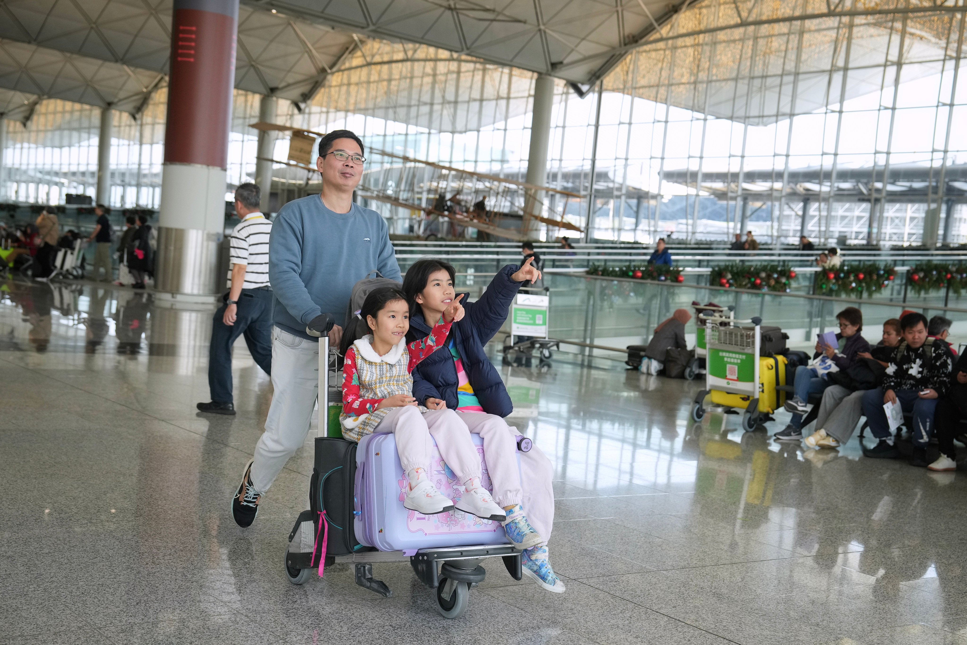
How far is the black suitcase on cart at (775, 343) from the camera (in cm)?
841.4
